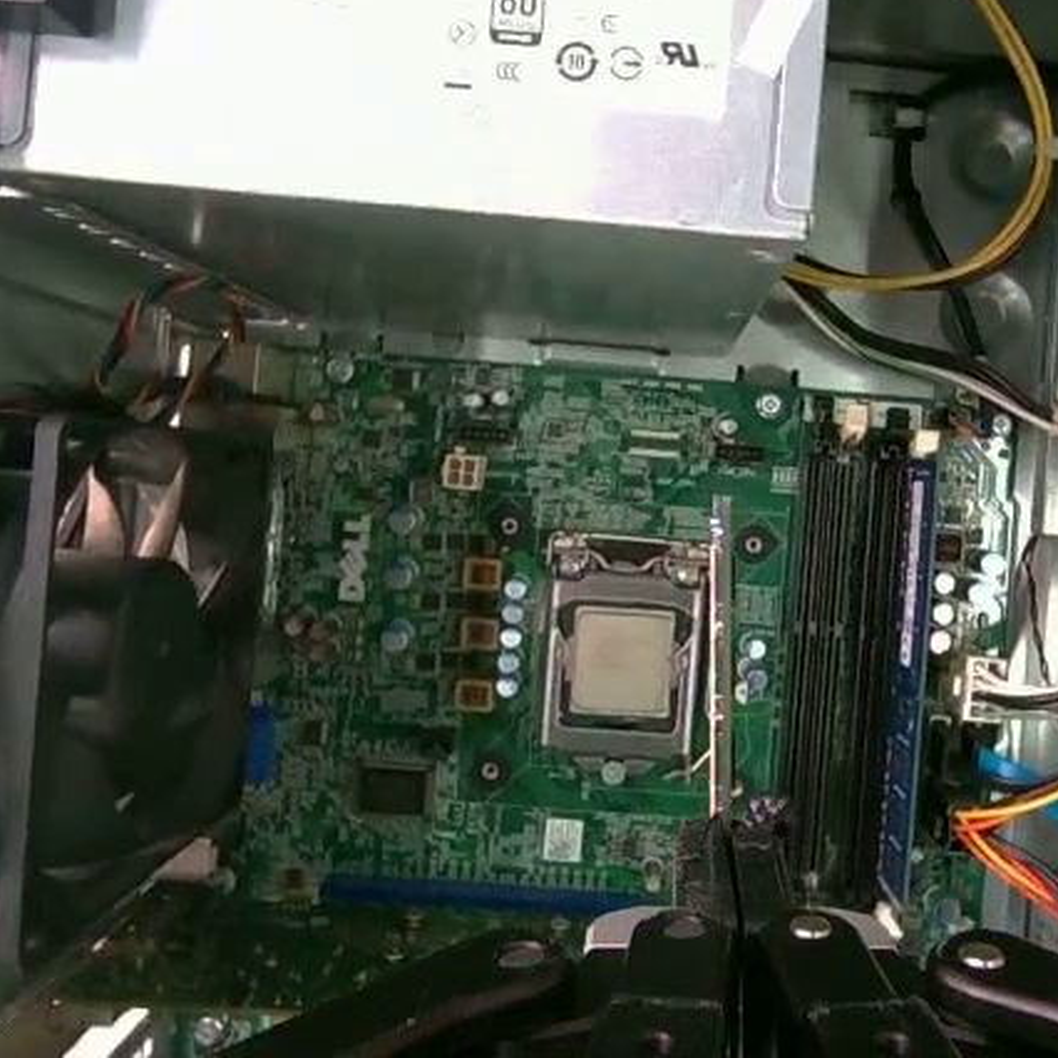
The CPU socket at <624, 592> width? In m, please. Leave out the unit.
0.046
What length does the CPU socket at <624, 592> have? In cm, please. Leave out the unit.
6.6
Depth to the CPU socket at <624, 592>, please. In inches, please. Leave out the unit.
11.7
